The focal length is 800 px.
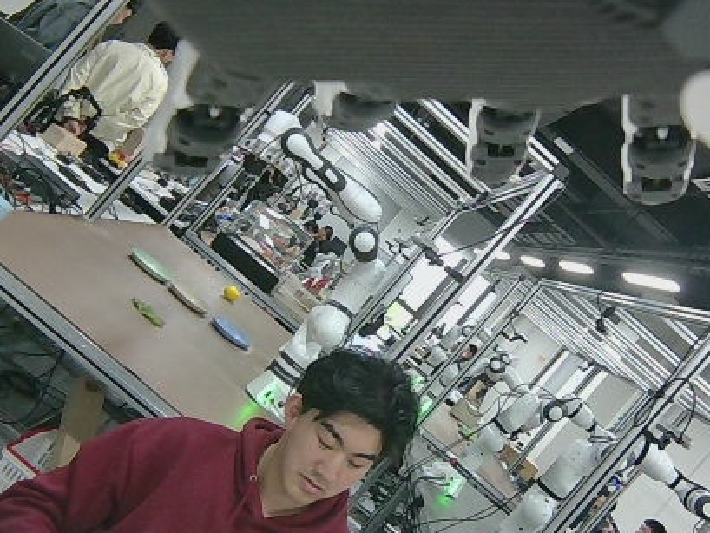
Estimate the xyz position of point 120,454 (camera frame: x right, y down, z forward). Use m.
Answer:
(-0.387, 0.312, 1.368)

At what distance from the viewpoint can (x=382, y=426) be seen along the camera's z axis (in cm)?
124.2

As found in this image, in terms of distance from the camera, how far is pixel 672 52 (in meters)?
0.086

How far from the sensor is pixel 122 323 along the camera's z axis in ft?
8.054

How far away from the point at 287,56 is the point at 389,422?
1.176 metres

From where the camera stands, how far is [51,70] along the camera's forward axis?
88.77 inches

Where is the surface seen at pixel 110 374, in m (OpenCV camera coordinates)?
(-0.627, 0.279, 2.131)

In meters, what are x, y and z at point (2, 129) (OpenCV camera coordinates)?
(-0.928, -0.362, 2.240)

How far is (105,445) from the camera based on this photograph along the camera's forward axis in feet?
4.566

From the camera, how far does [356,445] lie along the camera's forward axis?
1.252m

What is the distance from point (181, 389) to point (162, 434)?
0.912 m

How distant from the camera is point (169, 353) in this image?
2.534 metres

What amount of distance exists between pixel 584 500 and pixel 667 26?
226.6 centimetres

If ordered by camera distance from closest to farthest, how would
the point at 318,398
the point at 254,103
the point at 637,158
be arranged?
the point at 254,103
the point at 637,158
the point at 318,398

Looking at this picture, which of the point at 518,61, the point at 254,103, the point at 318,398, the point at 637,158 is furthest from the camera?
the point at 318,398

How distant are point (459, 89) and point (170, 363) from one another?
2.430 m

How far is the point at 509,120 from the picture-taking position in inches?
7.32

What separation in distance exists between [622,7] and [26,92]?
7.801 ft

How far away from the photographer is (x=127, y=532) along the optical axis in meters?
1.315

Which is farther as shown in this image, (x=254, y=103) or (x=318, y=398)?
(x=318, y=398)

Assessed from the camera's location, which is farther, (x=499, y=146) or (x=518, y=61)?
(x=499, y=146)

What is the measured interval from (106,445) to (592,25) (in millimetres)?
1418
